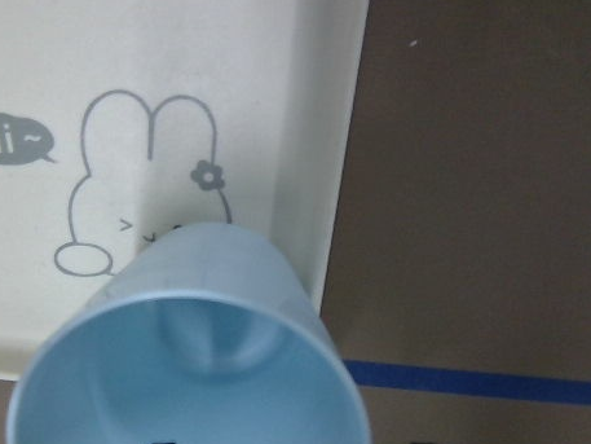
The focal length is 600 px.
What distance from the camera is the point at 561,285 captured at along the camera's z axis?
207 mm

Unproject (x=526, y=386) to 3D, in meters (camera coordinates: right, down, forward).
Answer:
(0.083, 0.059, 0.219)

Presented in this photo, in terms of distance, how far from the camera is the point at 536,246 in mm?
203

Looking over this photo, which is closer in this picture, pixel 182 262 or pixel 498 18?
pixel 182 262

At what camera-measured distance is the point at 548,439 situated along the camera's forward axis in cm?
22.6

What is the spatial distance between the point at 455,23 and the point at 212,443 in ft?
0.465

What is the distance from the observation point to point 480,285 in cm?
20.6

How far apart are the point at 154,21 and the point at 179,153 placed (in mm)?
39

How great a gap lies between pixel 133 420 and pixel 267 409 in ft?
0.132

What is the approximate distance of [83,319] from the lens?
0.376 ft

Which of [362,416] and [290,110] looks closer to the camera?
[362,416]

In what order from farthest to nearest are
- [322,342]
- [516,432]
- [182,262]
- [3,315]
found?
[516,432] → [3,315] → [182,262] → [322,342]

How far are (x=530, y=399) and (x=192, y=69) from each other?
165 mm

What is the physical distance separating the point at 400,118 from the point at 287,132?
0.035m

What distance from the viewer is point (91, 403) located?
0.154 m

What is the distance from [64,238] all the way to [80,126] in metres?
0.038

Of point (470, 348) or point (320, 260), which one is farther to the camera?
point (470, 348)

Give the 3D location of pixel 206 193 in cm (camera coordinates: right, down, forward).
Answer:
(-2.8, -0.9, 19.1)

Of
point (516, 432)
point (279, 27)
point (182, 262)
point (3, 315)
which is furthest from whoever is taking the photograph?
point (516, 432)

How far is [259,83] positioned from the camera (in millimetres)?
181

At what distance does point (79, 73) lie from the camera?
17.8cm

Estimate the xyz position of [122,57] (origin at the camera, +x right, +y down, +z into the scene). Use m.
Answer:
(-0.051, -0.048, 0.177)

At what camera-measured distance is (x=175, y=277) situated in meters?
0.122
